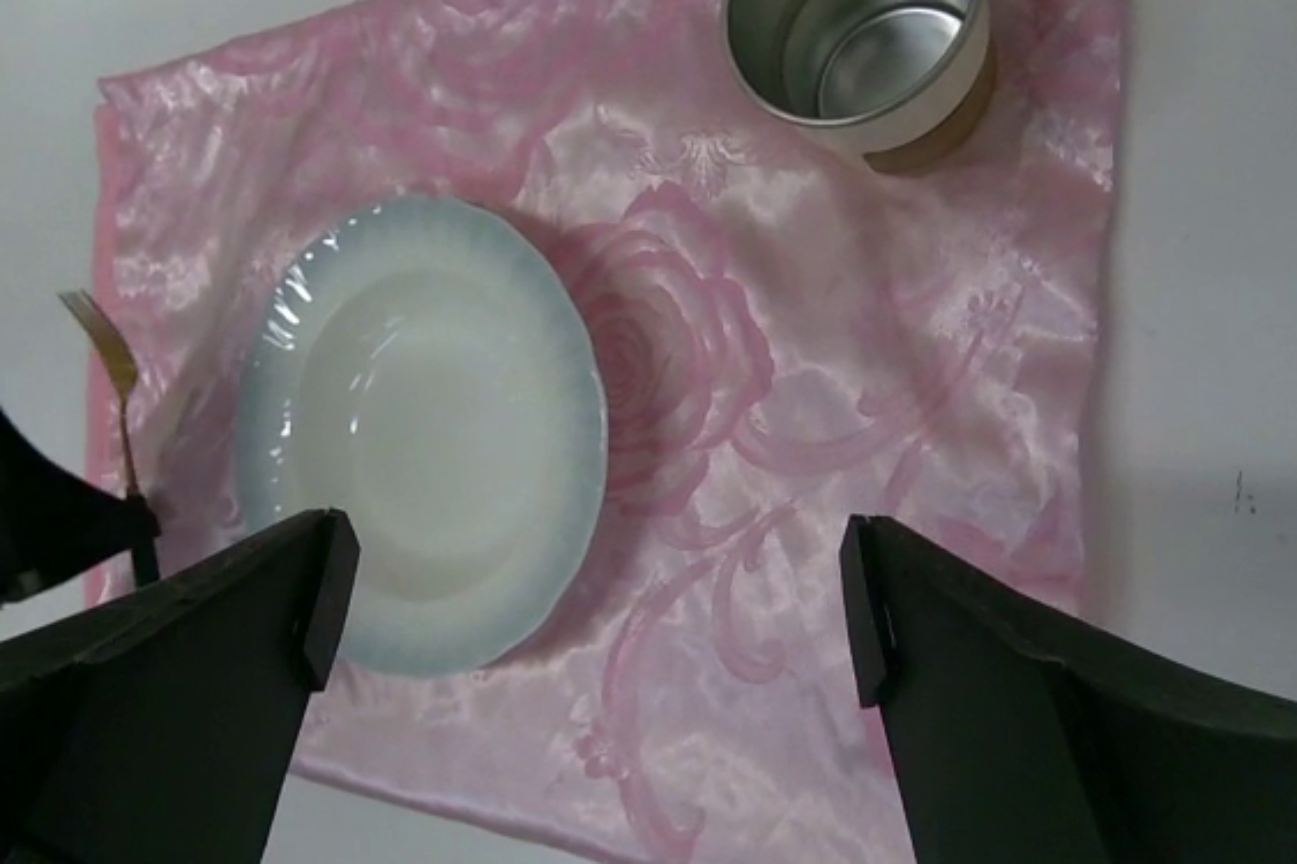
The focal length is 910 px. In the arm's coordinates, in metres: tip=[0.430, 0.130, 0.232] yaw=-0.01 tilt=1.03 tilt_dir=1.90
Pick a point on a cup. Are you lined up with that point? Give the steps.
Cup: at (855, 19)
Where the gripper would land if it went straight down: (886, 508)
Error right in the picture ≈ -0.002 m
Error up in the picture ≈ 0.172 m
Picture right, in the arm's axes = (cos(yaw), sin(yaw)) = (cos(-0.01), sin(-0.01)) = (1.000, -0.010)
Picture up, in the arm's axes = (-sin(yaw), cos(yaw)) = (0.010, 1.000)
Move = error right · picture right + error up · picture up = -0.002 · (1.000, -0.010) + 0.172 · (0.010, 1.000) = (0.000, 0.172) m
Goal = tip + move = (0.430, 0.130) + (0.000, 0.172) = (0.430, 0.302) m
Length of the move = √(0.000² + 0.172²) = 0.172 m
Lined up (within 0.02 m)? 0.172 ≥ 0.02, so no
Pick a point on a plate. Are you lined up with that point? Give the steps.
Plate: at (420, 390)
Where the gripper would land if it went straight down: (886, 508)
Error right in the picture ≈ -0.214 m
Error up in the picture ≈ 0.052 m
Picture right, in the arm's axes = (cos(yaw), sin(yaw)) = (cos(-0.01), sin(-0.01)) = (1.000, -0.010)
Picture up, in the arm's axes = (-sin(yaw), cos(yaw)) = (0.010, 1.000)
Move = error right · picture right + error up · picture up = -0.214 · (1.000, -0.010) + 0.052 · (0.010, 1.000) = (-0.213, 0.054) m
Goal = tip + move = (0.430, 0.130) + (-0.213, 0.054) = (0.217, 0.184) m
Length of the move = √((-0.213)² + 0.054²) = 0.220 m
Lined up (within 0.02 m)? 0.220 ≥ 0.02, so no
